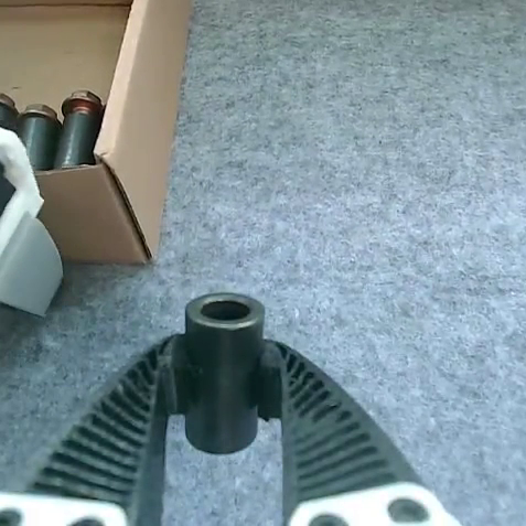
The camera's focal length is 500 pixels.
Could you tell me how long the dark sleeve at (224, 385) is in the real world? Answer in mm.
40 mm
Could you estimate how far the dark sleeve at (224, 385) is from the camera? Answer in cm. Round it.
12 cm
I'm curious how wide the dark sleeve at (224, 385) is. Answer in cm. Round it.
2 cm
